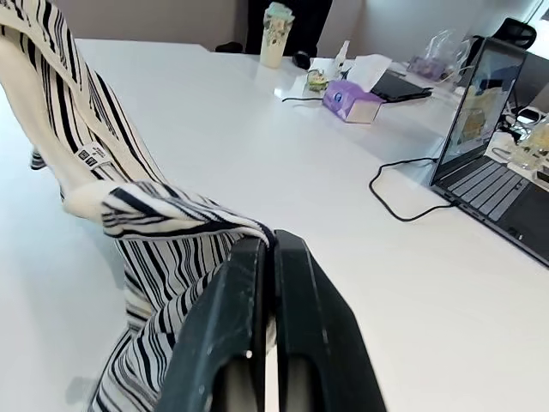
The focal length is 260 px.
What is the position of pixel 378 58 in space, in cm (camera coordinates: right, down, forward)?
(26.1, -40.2, 64.6)

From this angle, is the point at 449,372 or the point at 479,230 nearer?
the point at 449,372

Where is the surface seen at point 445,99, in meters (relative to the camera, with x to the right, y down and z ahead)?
(0.696, -0.489, 1.052)

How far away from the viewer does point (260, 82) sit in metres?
0.737

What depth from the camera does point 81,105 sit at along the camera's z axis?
0.153 m

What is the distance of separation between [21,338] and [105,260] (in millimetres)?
88

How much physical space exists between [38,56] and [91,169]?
0.068 m

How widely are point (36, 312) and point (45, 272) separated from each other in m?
0.041

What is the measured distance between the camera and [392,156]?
0.591m

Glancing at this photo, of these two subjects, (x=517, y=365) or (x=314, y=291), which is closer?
(x=314, y=291)

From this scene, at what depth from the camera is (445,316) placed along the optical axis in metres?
0.311

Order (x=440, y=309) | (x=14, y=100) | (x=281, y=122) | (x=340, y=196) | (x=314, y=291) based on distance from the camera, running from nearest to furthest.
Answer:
(x=314, y=291) < (x=14, y=100) < (x=440, y=309) < (x=340, y=196) < (x=281, y=122)

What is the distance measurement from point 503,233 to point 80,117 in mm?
605

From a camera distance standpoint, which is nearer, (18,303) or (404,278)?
(18,303)

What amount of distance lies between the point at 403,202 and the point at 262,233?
1.483ft

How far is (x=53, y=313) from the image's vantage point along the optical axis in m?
0.222

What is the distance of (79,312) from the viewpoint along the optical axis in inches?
8.92

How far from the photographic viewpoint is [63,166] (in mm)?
136

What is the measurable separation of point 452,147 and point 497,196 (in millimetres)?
157

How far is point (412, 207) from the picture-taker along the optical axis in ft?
1.519

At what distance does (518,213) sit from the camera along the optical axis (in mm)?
515

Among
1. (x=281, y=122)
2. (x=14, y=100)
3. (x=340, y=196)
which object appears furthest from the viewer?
(x=281, y=122)

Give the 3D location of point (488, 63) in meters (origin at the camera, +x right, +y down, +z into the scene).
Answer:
(0.364, -0.267, 0.435)
